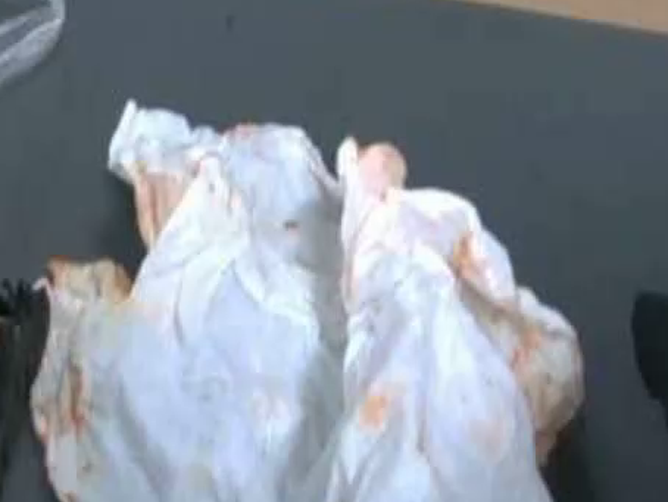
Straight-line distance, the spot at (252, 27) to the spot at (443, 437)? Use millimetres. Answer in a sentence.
The spot at (443, 437) lies at a distance from the spot at (252, 27) of about 110 mm.
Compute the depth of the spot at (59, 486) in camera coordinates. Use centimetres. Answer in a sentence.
The camera is separated from the spot at (59, 486) by 10.3 cm.
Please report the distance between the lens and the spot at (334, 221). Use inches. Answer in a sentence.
The spot at (334, 221) is at a depth of 5.1 in.
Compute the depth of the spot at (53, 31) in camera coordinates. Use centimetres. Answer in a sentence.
In camera coordinates, the spot at (53, 31) has a depth of 16.9 cm.
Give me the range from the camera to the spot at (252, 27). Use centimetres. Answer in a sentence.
The spot at (252, 27) sits 18.0 cm from the camera.
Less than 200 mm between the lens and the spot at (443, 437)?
Yes.
